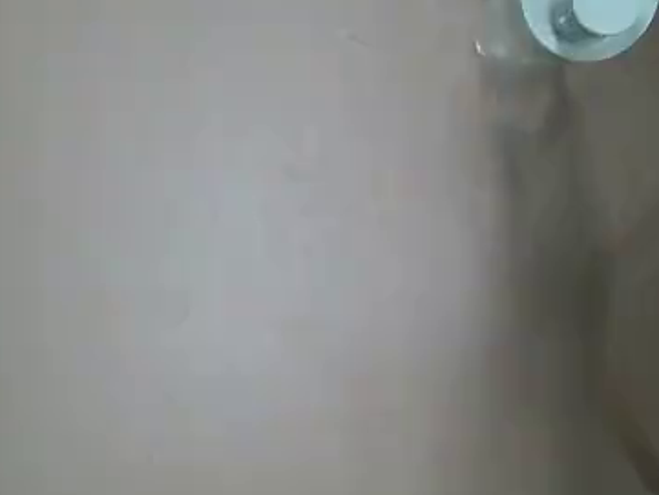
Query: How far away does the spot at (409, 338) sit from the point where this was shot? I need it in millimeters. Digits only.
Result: 576
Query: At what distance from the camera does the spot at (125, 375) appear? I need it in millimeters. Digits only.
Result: 606
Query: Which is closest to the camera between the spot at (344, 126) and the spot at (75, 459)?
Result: spot at (344, 126)
